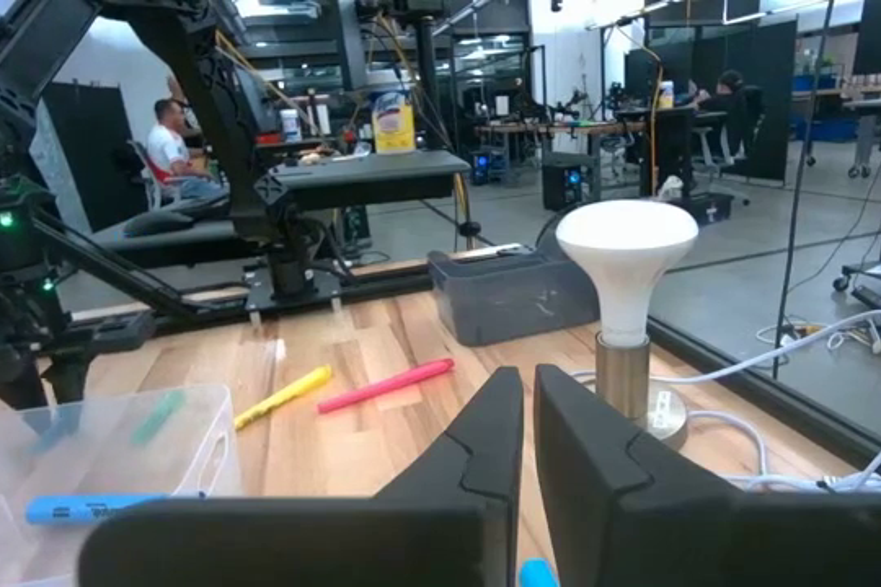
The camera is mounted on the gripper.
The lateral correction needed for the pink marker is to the left.
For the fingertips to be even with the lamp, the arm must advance 0.231 m.
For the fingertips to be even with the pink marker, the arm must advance 0.371 m.
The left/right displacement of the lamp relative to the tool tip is 0.083 m to the right.
